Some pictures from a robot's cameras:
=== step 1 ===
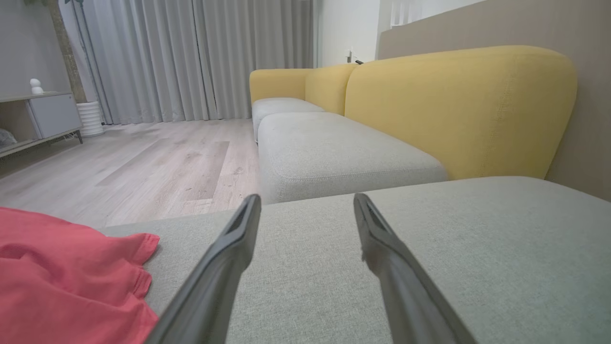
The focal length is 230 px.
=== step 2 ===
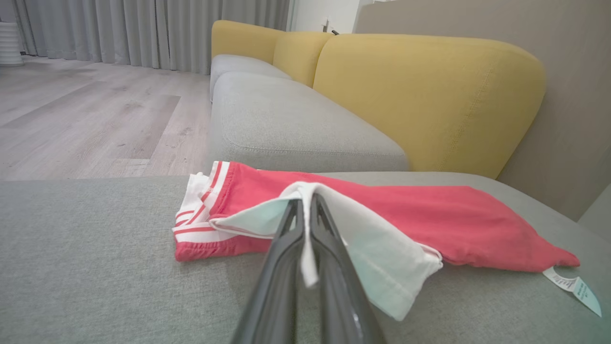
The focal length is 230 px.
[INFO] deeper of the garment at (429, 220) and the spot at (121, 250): the garment at (429, 220)
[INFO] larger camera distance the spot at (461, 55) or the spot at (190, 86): the spot at (190, 86)
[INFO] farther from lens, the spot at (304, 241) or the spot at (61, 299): the spot at (61, 299)
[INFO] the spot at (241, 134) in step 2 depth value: 554 mm
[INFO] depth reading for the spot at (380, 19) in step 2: 1372 mm
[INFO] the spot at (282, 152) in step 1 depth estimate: 772 mm
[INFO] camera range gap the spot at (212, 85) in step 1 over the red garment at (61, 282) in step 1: 3074 mm
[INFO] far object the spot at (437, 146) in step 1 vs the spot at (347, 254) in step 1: the spot at (437, 146) in step 1
